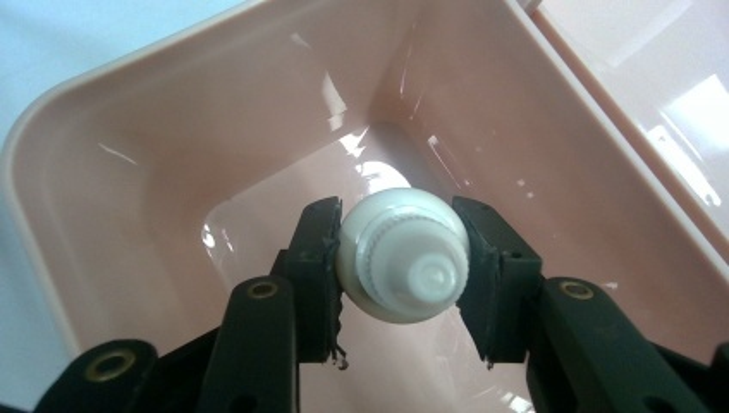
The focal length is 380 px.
Operator: Before I pick it up, is the small white bottle wider than 0.01 m? Yes or no?
Robot: yes
